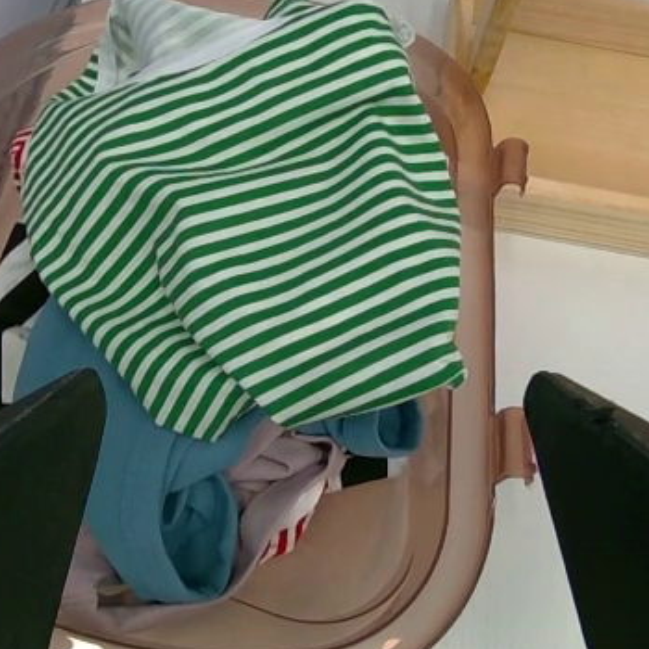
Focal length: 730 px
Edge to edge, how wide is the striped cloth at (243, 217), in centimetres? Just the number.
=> 21.2
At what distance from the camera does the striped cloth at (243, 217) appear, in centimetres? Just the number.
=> 32.1
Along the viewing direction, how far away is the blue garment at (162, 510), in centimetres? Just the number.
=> 34.3
